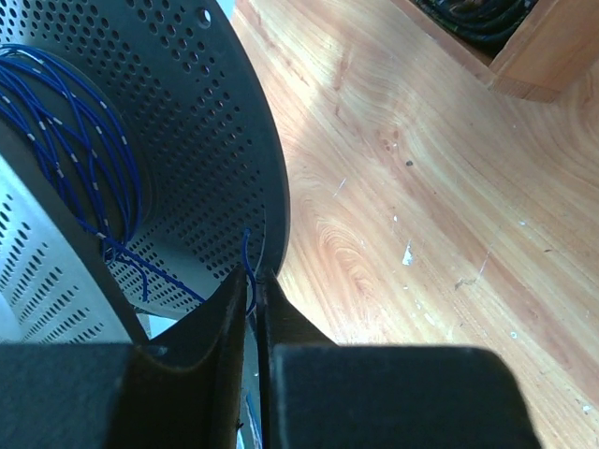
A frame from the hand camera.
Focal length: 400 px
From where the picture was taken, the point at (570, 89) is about 18.9 cm away.
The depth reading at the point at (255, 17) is 50.3 cm.
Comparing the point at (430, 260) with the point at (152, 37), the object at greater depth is the point at (430, 260).
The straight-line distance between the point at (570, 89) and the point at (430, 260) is 11.6 cm.
